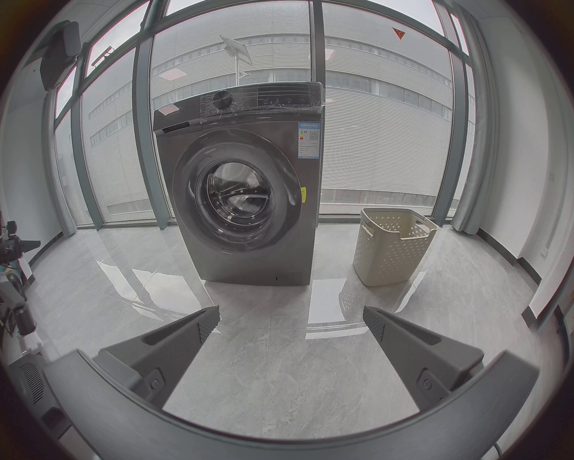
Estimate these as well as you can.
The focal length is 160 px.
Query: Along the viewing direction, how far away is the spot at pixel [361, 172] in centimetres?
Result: 118.9 centimetres
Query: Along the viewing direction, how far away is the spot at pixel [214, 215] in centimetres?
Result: 60.4 centimetres
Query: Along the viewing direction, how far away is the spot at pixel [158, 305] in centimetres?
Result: 61.9 centimetres
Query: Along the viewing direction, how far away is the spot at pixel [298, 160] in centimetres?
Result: 46.5 centimetres
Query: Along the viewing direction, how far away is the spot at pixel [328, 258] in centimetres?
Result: 96.4 centimetres
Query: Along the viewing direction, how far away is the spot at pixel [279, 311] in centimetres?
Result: 65.1 centimetres
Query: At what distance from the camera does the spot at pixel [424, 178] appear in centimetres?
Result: 119.1 centimetres
